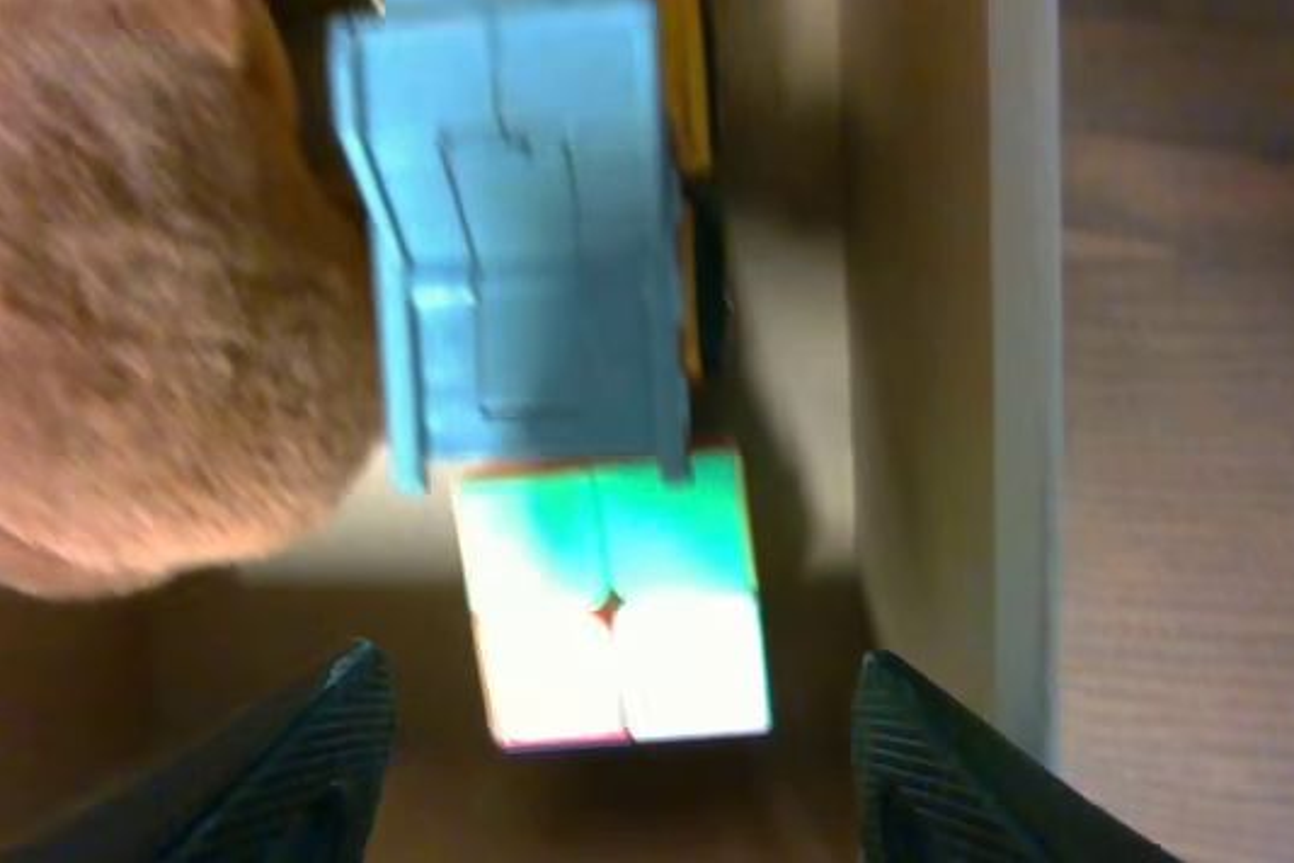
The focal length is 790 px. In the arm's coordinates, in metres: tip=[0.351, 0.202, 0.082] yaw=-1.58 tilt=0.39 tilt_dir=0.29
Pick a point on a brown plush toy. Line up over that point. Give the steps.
Brown plush toy: at (115, 403)
Where the gripper would land: (636, 622)
Gap right in the image ≈ -0.068 m
Gap up in the image ≈ 0.036 m
Image right, in the arm's axes = (cos(yaw), sin(yaw)) = (cos(-1.58), sin(-1.58)) = (-0.009, -1.000)
Image up, in the arm's axes = (-sin(yaw), cos(yaw)) = (1.000, -0.009)
Move = gap right · image right + gap up · image up = -0.068 · (-0.009, -1.000) + 0.036 · (1.000, -0.009) = (0.037, 0.068) m
Target = tip + move = (0.351, 0.202) + (0.037, 0.068) = (0.388, 0.270) m
Distance to move = √(0.037² + 0.068²) = 0.077 m
Lined up before moving (within 0.02 m)? 0.077 ≥ 0.02, so no
